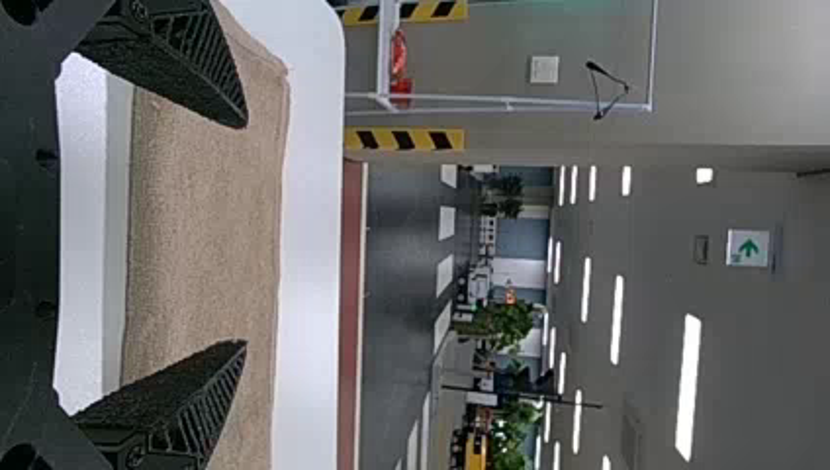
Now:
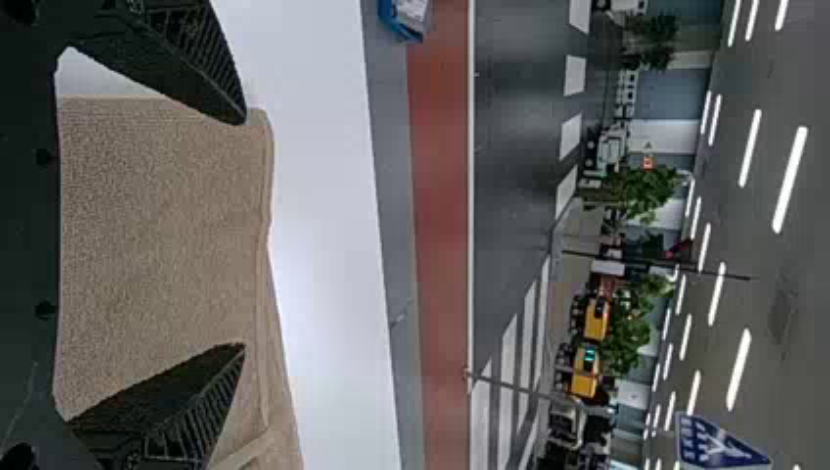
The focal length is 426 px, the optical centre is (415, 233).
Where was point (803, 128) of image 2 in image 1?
[620, 276]
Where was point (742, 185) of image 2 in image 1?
[584, 320]
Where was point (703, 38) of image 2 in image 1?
[541, 196]
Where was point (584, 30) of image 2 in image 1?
[452, 185]
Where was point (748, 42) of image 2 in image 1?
[574, 205]
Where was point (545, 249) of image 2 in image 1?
[425, 385]
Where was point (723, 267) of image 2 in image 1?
[579, 394]
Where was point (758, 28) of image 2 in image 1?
[579, 196]
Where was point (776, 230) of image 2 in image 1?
[614, 362]
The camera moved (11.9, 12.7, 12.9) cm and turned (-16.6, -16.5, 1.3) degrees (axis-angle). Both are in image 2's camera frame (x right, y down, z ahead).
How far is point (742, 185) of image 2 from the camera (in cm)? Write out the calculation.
Match in image 1: (584, 320)
Lens distortion: small
Without the rotation = (584, 320) rotated by (16.6, 16.5, -1.3) degrees = (746, 193)
Shift in y = 193 − 185 = 8 px, too small to triangulate
Estimated depth ≈ 666.4 cm
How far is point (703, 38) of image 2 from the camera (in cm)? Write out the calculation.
Match in image 1: (541, 196)
Lens distortion: small
Without the rotation = (541, 196) rotated by (16.6, 16.5, -1.3) degrees = (707, 42)
Shift in x = 707 − 703 = 4 px, too small to triangulate
Estimated depth ≈ 1045.2 cm
